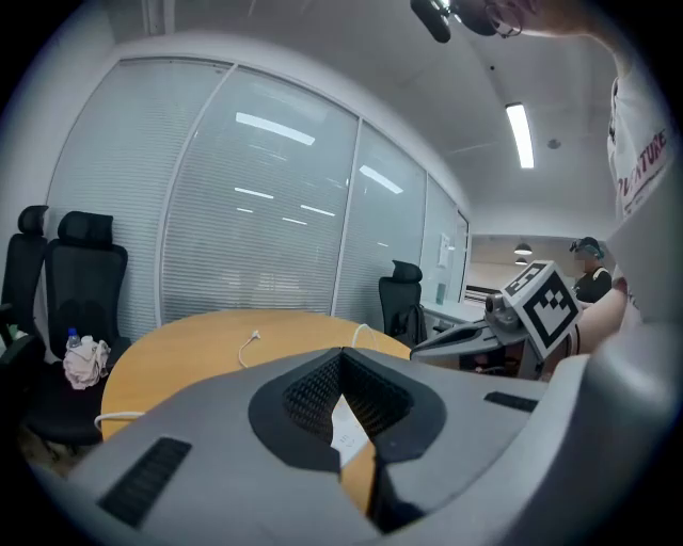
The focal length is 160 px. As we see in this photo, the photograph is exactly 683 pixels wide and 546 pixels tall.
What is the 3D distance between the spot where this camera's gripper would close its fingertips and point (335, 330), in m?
0.686

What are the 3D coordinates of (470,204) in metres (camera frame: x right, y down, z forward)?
(2.813, -1.448, 2.784)

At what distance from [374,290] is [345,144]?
3.957 feet

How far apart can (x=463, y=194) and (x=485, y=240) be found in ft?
4.303

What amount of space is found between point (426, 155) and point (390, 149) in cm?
80.5

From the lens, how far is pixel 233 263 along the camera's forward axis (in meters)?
0.776

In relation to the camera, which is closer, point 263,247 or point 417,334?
point 263,247

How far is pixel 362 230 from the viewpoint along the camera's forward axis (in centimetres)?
120.3

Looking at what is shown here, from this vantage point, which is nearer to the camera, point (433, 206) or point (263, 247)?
point (263, 247)

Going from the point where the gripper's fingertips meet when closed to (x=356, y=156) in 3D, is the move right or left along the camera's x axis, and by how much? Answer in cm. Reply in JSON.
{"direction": "right", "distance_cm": 12.3}

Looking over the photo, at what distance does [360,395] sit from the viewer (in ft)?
0.260

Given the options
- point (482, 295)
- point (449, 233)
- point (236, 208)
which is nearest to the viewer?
point (236, 208)

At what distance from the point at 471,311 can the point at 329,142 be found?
2057 mm

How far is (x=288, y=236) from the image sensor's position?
927mm

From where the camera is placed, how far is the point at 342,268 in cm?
114.1

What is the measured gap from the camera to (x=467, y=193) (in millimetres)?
2668

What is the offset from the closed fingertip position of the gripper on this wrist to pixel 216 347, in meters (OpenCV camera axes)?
(-0.402, 0.190, 0.297)

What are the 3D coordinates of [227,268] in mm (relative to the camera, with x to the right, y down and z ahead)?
(-605, -14, 763)

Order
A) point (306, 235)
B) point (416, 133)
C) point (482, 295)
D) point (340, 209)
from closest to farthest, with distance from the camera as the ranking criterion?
point (306, 235)
point (340, 209)
point (416, 133)
point (482, 295)

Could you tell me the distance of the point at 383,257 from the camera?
135.8cm

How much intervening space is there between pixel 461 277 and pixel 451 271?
67.7 centimetres

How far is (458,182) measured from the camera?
7.685 ft

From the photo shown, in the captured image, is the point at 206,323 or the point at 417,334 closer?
the point at 206,323

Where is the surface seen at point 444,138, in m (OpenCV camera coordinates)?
(1.584, -2.026, 1.770)

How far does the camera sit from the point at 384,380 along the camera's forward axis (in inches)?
2.58

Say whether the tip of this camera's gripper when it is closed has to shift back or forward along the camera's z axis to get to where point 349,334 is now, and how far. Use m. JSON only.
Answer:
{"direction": "forward", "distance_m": 0.614}

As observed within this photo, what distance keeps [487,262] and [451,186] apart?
2.163 m
